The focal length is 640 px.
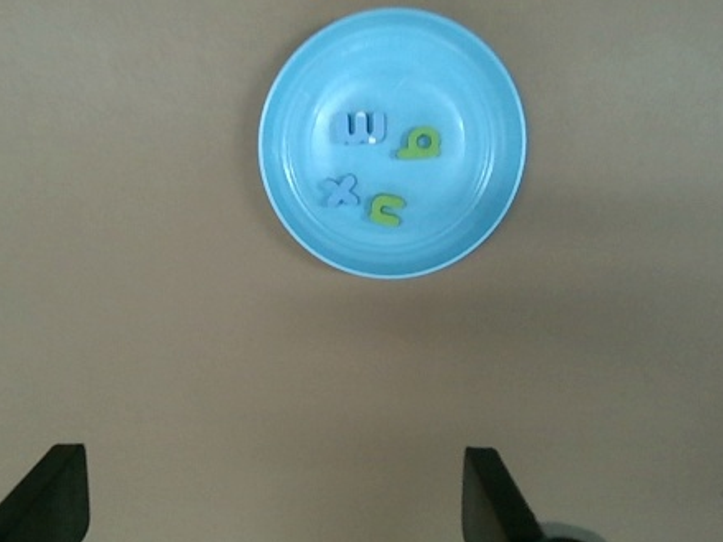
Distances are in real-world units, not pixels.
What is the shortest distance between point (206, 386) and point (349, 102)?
0.262 meters

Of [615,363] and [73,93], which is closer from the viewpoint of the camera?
[73,93]

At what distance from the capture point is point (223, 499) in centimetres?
56.1

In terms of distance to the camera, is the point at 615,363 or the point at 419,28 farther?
the point at 615,363

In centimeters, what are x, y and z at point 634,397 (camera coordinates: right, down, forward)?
(23.3, 10.8, 56.8)

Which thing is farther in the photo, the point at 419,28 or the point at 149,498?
the point at 149,498

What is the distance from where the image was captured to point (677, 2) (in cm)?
49.5

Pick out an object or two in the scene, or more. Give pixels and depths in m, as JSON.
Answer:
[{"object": "blue plate", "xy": [442, 63], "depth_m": 0.483}]

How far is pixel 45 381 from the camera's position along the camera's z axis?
20.58 inches

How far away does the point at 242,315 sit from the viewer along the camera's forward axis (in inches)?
20.59

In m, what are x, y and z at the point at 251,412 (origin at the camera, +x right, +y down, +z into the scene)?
(-0.095, 0.120, 0.544)

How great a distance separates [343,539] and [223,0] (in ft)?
1.528

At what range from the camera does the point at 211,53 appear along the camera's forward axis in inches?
18.66

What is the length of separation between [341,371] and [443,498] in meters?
0.150

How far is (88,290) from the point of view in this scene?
50.8 centimetres

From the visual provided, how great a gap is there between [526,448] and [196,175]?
1.194 ft

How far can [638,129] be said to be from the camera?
515mm

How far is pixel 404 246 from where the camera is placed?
20.00 inches
